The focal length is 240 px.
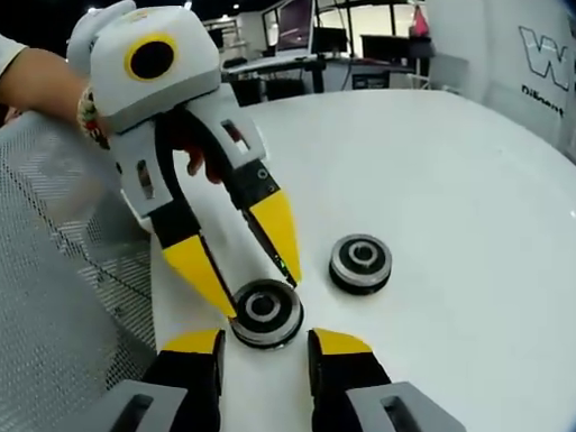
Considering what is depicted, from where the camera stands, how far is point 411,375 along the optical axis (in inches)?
3.86

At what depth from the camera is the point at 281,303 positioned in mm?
126

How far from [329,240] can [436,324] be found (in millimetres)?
104

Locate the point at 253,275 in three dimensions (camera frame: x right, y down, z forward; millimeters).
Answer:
(-24, 43, 164)

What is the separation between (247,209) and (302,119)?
367 mm

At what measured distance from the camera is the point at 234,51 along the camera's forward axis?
11.366 feet

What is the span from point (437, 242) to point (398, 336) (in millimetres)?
93

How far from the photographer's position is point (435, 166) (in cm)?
26.9

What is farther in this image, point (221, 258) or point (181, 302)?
point (221, 258)

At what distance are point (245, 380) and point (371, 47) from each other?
356.4 cm

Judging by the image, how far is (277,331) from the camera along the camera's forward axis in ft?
0.38

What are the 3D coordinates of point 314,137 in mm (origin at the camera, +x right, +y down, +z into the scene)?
(43, -122, 353)

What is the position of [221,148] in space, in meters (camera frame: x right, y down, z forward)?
(-0.036, -0.037, 0.123)

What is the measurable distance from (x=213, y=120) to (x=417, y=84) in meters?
2.46

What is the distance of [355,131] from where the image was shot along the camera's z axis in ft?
1.21

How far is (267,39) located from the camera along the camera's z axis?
13.206ft

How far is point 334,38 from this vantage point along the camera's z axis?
2.06 m

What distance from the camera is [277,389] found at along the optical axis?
0.334 ft

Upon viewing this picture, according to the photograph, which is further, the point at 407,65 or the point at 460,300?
the point at 407,65

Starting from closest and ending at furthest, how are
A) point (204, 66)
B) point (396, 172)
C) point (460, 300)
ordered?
point (204, 66)
point (460, 300)
point (396, 172)

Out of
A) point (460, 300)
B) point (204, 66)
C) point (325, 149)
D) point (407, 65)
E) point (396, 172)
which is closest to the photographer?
point (204, 66)
